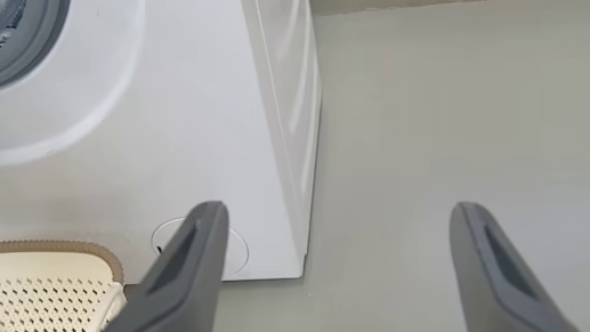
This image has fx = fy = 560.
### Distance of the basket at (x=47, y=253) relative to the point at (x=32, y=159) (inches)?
3.9 in

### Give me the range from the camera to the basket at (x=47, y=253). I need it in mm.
567 mm

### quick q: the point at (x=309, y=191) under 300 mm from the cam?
no

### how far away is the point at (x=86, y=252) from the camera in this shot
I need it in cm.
54.9 cm

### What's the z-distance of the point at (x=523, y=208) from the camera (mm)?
664 mm

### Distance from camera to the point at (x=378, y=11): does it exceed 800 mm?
yes

